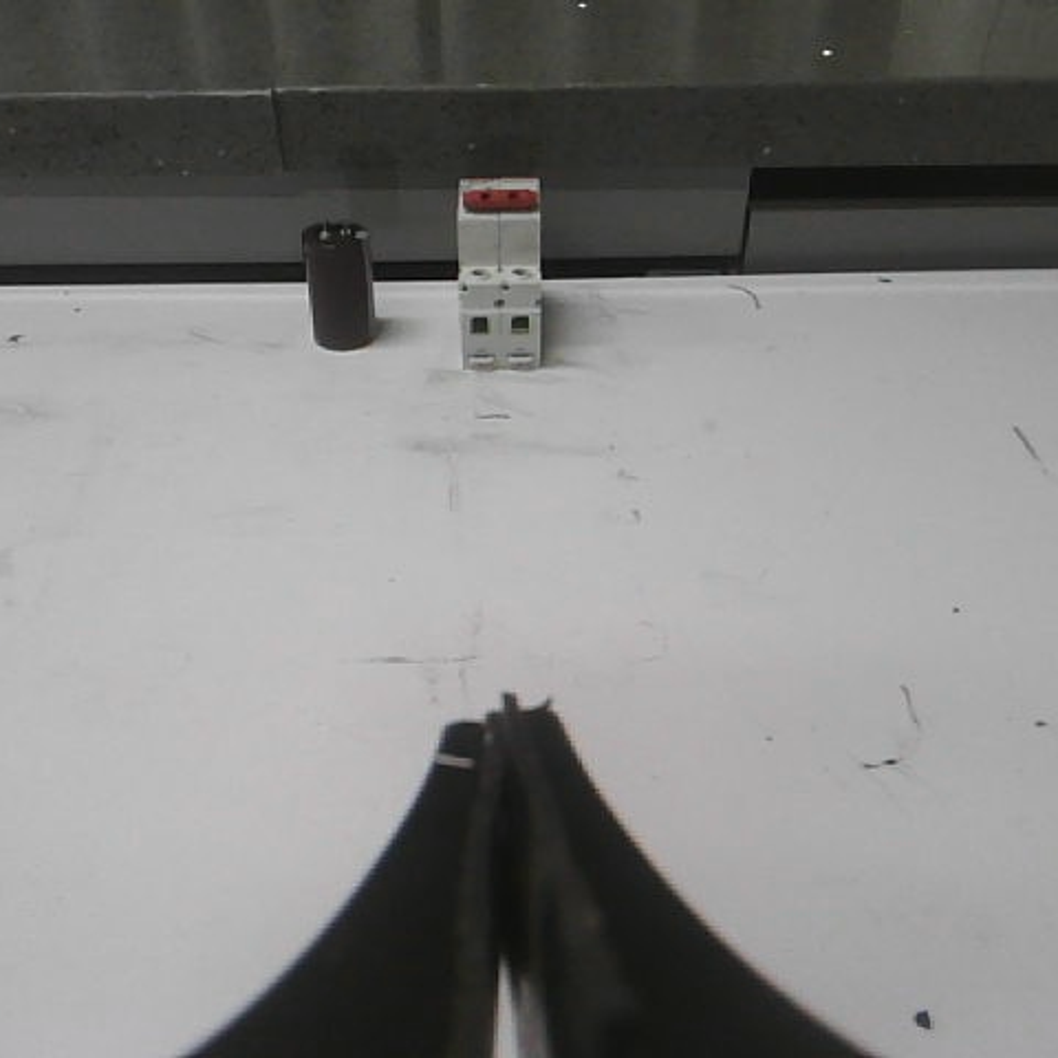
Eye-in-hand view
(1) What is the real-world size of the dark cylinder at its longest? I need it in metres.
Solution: Best guess, 0.06 m.
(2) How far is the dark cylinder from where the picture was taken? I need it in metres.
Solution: I'd estimate 0.48 m.
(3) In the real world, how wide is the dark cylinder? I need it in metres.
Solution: I'd say 0.03 m.
